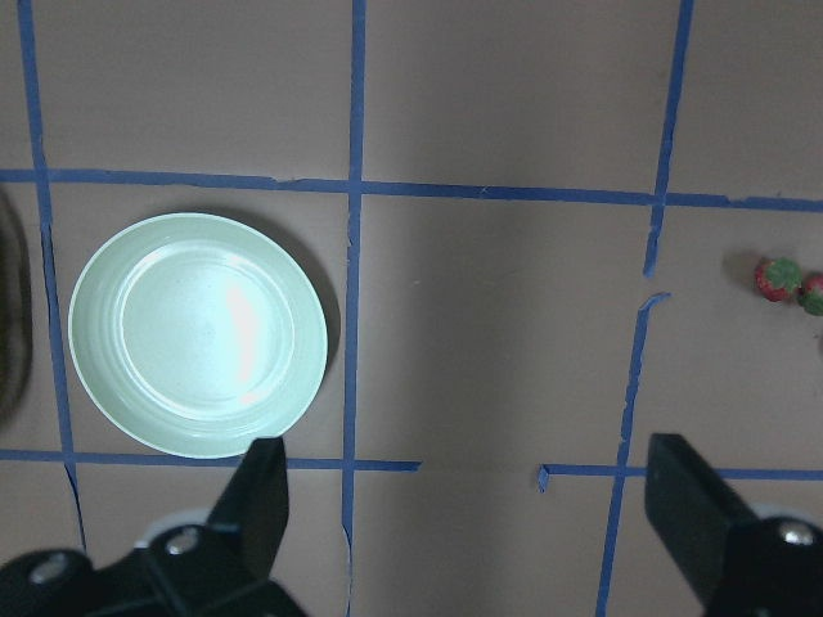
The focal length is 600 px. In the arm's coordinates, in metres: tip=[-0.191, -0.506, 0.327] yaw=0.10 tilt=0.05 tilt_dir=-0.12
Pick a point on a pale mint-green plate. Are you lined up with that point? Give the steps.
Pale mint-green plate: at (196, 336)
Going straight down, the gripper lands at: (426, 266)
Offset right in the picture ≈ -0.185 m
Offset up in the picture ≈ -0.051 m
Picture right, in the arm's axes = (cos(yaw), sin(yaw)) = (cos(0.10), sin(0.10)) = (0.995, 0.100)
Picture up, in the arm's axes = (-sin(yaw), cos(yaw)) = (-0.100, 0.995)
Move = offset right · picture right + offset up · picture up = -0.185 · (0.995, 0.100) + (-0.051) · (-0.100, 0.995) = (-0.179, -0.069) m
Goal = tip + move = (-0.191, -0.506) + (-0.179, -0.069) = (-0.370, -0.575) m
Length of the move = √((-0.179)² + (-0.069)²) = 0.192 m
Lined up (within 0.02 m)? 0.192 ≥ 0.02, so no
